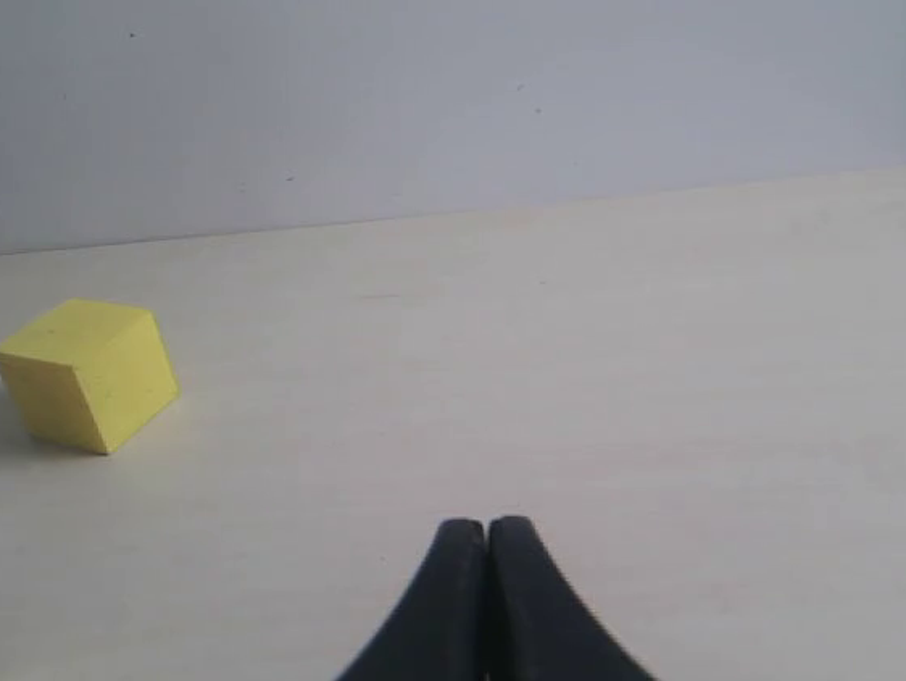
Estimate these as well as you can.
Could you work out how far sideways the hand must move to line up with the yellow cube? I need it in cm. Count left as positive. 20.1
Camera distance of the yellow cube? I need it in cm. 41.7
